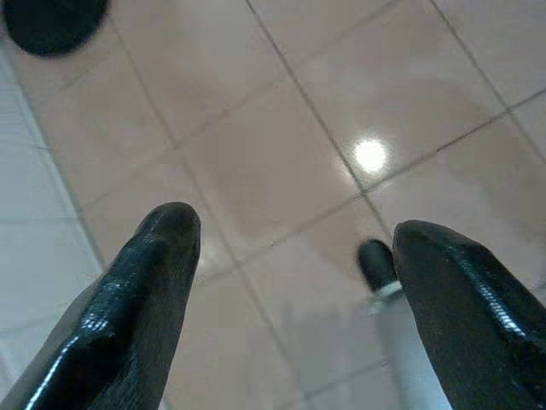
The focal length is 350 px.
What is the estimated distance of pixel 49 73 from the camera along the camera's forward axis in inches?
33.31

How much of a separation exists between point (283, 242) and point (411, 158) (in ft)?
0.952

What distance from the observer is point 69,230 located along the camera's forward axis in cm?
75.9

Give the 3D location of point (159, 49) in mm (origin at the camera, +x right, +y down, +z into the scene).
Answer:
(-276, -356, 795)

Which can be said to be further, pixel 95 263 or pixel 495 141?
pixel 95 263

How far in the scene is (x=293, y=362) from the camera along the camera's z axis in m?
0.673

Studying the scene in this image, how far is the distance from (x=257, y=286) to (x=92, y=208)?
0.430m

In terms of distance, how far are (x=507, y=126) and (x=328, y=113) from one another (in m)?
0.320

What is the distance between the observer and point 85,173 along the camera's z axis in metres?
0.809

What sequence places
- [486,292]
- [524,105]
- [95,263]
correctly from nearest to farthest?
[486,292], [524,105], [95,263]

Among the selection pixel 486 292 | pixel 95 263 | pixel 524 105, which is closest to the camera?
pixel 486 292

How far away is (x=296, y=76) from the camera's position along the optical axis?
0.704 metres

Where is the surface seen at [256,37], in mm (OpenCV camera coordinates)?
(-47, -353, 730)

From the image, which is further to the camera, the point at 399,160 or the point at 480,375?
the point at 399,160

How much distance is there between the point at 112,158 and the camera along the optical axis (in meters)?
0.798

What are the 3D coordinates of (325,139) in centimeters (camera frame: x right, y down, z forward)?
(9.2, -12.7, 68.2)

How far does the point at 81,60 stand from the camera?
832mm

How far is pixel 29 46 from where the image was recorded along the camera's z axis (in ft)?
2.787

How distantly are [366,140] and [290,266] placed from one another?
28.5 cm

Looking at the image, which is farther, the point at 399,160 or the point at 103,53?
the point at 103,53

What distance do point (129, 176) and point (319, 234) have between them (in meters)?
0.450

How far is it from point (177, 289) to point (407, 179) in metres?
0.628

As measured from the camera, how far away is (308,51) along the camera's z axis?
700 mm
